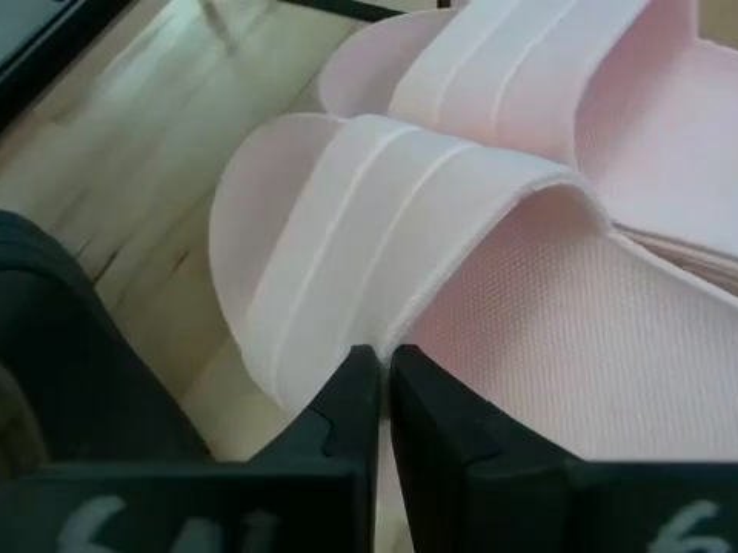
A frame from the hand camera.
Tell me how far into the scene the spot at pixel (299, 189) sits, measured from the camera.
around 15.6 cm
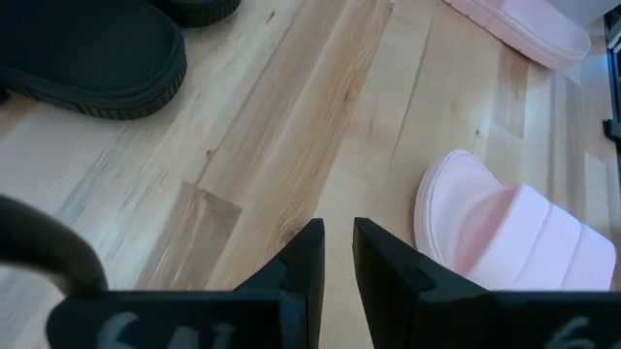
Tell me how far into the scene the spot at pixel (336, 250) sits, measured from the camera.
around 21.0 cm
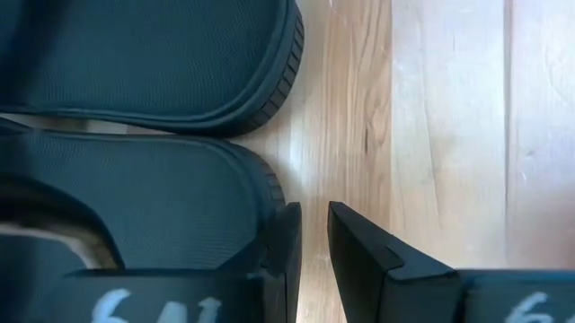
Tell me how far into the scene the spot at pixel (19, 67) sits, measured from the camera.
around 14.3 cm
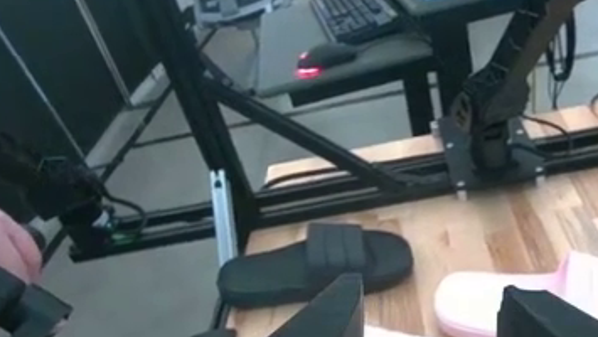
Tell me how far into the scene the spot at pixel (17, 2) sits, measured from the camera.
around 321.5 cm
